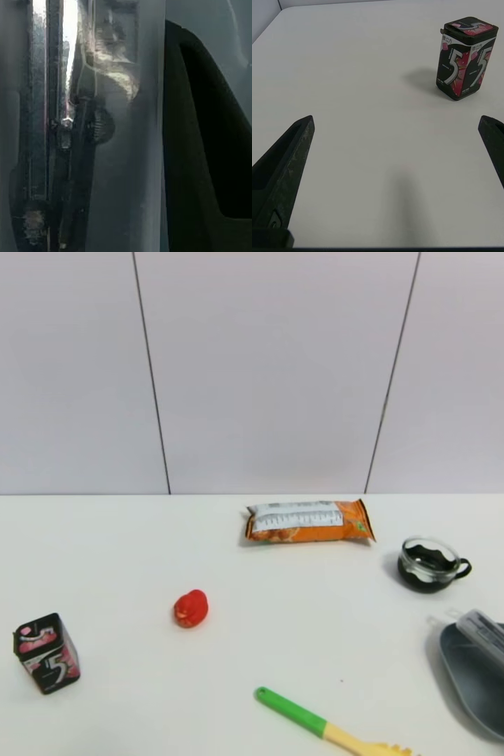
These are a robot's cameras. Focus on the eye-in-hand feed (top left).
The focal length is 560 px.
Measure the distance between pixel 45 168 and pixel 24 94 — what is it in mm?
15

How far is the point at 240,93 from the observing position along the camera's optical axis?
15.9 centimetres

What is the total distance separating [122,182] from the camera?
11.2cm

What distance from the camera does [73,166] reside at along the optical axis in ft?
0.357

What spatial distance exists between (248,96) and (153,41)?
56 millimetres

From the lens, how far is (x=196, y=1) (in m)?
0.156

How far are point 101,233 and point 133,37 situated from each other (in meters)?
0.039

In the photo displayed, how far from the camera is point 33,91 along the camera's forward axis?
0.106 metres

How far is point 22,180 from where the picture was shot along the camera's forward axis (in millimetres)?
108

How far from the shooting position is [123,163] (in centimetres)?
11.1

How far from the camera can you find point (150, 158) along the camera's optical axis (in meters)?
0.113

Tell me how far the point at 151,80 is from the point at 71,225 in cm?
3.2

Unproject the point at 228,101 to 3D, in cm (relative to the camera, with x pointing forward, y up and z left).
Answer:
(10.0, 0.4, -1.7)

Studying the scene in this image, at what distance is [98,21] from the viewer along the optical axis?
107 millimetres

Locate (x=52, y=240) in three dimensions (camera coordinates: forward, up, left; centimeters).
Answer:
(11.0, -2.2, 1.5)

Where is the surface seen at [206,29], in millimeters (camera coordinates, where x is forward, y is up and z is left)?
(157, 27, -21)
